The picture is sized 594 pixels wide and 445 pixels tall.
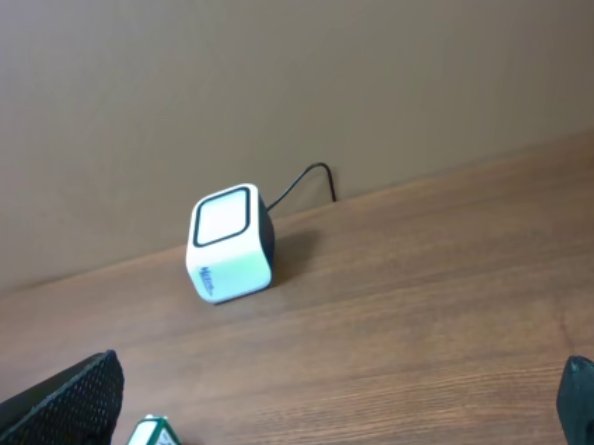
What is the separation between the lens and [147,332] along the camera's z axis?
53.4 centimetres

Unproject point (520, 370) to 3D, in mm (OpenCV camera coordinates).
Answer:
(149, 99, 292)

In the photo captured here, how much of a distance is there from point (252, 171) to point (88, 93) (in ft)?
0.787

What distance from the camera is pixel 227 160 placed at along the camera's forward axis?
64.8cm

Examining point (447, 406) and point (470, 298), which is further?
point (470, 298)

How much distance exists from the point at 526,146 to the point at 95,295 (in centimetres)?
63.2

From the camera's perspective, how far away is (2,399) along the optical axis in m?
0.534

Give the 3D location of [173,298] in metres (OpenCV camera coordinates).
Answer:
(-0.152, 0.094, 0.584)

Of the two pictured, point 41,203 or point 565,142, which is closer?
point 565,142

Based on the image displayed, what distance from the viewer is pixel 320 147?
61.4 centimetres

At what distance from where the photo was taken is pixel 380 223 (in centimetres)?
54.4

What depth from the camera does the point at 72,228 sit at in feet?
2.479

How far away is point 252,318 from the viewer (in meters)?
0.474

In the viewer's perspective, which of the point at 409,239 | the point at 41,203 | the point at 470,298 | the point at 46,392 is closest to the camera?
the point at 46,392

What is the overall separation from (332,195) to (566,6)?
36.7 cm

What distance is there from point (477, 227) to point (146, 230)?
1.650 feet

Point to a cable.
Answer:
(331,184)

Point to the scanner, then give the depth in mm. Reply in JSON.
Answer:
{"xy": [230, 248], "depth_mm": 501}

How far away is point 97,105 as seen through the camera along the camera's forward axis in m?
0.638
